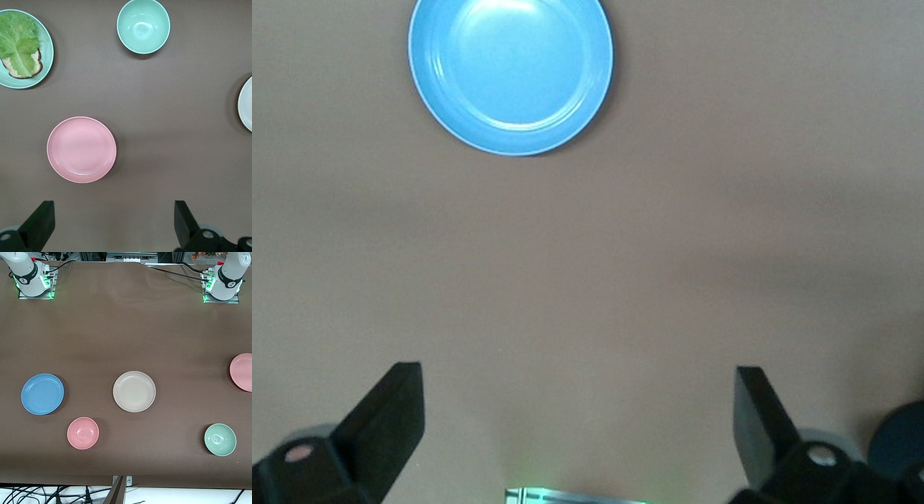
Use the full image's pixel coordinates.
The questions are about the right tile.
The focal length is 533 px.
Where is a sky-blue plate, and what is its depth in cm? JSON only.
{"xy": [509, 51], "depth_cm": 52.5}
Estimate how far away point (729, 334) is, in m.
0.599
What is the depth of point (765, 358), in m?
0.605
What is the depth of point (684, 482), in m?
0.655
